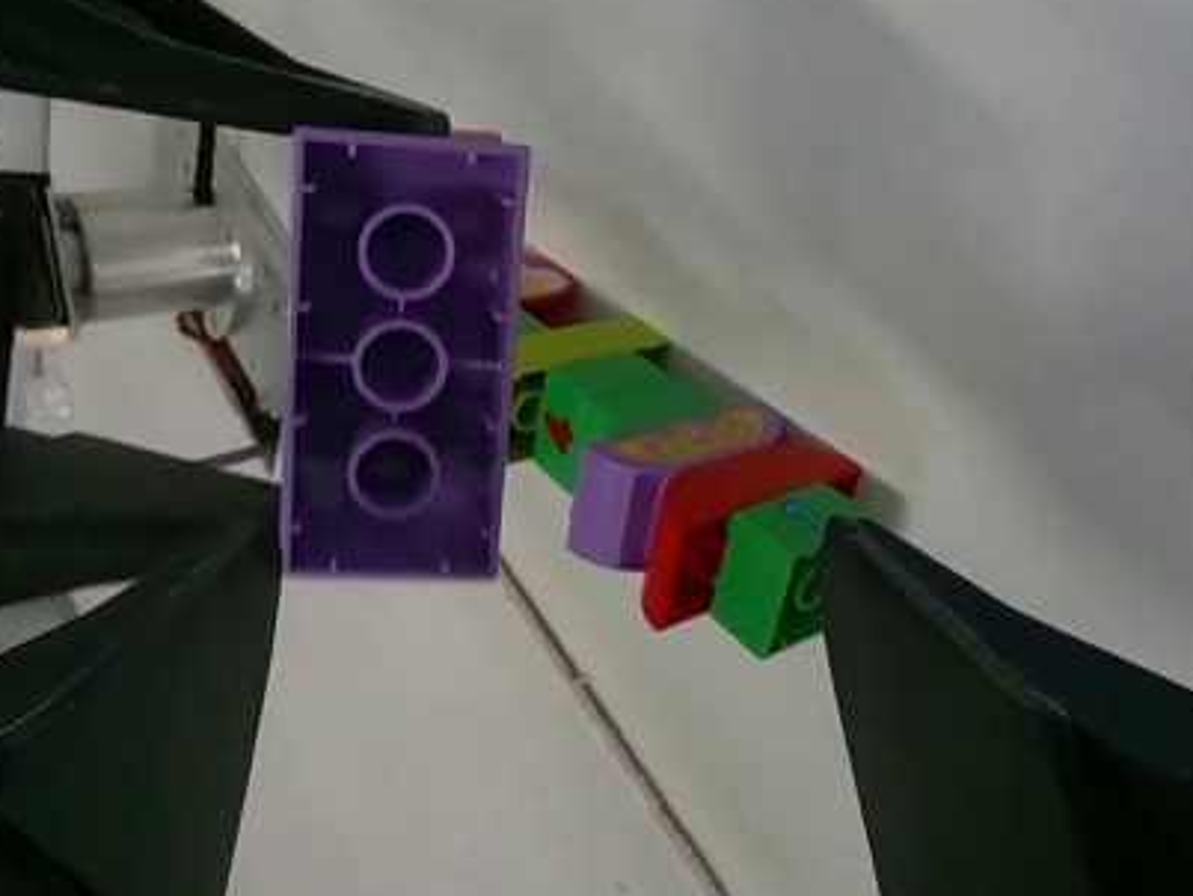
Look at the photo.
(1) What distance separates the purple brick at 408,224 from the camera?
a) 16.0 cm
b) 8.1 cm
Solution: a
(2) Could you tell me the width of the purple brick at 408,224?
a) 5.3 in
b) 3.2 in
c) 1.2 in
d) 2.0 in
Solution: c
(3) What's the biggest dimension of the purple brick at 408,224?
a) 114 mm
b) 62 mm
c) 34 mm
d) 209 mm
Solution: b
